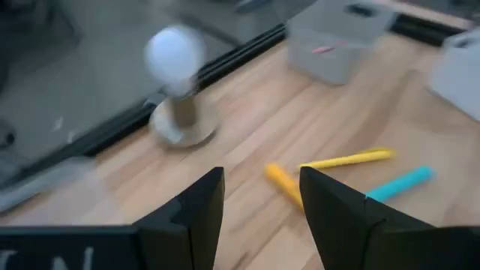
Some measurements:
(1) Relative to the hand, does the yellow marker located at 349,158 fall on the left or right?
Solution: right
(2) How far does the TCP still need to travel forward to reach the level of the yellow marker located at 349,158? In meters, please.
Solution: 0.201m
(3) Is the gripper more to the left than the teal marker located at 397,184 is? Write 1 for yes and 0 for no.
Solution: 1
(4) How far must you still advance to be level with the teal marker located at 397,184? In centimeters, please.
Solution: 16.1cm
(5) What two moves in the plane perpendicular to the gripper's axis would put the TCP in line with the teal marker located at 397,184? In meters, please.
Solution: 0.179m to the right and 0.099m down
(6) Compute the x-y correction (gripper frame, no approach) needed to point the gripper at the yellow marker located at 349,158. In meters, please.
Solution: 0.133m to the right and 0.083m down
